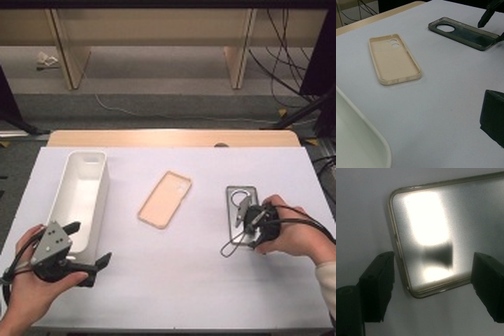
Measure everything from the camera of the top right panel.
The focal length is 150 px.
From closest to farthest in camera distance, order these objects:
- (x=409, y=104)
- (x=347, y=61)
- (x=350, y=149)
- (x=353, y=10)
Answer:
(x=350, y=149)
(x=409, y=104)
(x=347, y=61)
(x=353, y=10)

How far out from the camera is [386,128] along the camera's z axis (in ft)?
0.664

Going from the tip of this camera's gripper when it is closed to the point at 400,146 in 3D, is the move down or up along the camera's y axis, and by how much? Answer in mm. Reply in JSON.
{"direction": "down", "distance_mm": 70}

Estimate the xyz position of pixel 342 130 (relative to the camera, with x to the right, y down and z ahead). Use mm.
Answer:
(-106, 64, 193)

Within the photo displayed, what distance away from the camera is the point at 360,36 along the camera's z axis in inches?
15.43

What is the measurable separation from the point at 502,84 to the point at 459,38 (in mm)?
161

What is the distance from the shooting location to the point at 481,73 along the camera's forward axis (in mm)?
311

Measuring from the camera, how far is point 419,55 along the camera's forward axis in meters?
0.341

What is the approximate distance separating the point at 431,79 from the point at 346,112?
6.92 inches

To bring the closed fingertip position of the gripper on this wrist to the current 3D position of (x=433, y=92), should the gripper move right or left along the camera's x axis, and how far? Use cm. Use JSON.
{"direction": "right", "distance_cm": 3.1}

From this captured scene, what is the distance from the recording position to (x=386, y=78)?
0.907ft

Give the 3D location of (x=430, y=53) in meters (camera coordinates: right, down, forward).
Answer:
(0.021, -0.068, 0.350)

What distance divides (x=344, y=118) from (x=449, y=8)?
526mm

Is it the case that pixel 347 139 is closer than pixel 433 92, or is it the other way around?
pixel 347 139

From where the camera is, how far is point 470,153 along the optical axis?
0.193 m

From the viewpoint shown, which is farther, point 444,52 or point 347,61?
point 444,52

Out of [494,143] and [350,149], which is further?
[494,143]

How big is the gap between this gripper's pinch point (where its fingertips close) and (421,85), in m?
0.160

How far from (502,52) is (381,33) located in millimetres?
299

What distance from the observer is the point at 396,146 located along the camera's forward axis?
0.186 meters

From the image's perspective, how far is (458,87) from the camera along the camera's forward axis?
0.907ft

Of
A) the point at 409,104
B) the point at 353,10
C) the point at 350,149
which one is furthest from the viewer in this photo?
the point at 353,10

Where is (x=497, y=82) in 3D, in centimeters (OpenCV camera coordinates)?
(13.6, -0.3, 29.6)

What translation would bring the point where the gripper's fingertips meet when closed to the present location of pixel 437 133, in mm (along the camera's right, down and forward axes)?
(32, 58, 94)

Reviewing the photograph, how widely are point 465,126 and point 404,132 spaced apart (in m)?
0.084

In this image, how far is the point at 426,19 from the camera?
489 millimetres

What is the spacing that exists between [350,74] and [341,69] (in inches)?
1.08
